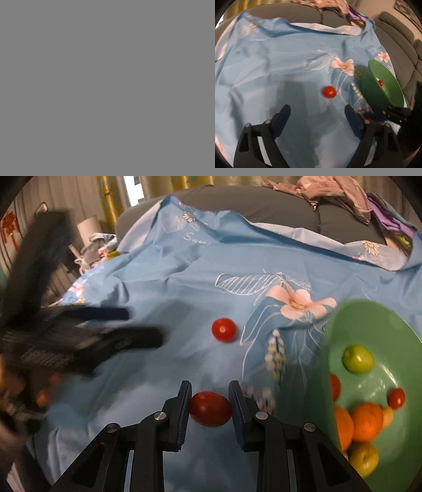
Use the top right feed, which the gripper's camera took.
**How far does the camera sit from the round tomato at x=329, y=92? Tell me briefly.**
Estimated at 16.9 cm.

**What's the camera depth reading for the point at x=345, y=90? Tell me briefly.**
19.3 cm from the camera.

**Is the distance from the camera to the point at x=317, y=17 greater than the distance to the point at x=270, y=105?**
Yes.

**What's the z-distance of the point at x=284, y=33 from the camera? Tell me briefly.**
Roughly 30.8 cm.

**How far away does the point at x=262, y=103 sit from the point where this was shot? Answer in a sentence.**
The point at x=262, y=103 sits about 13.1 cm away.

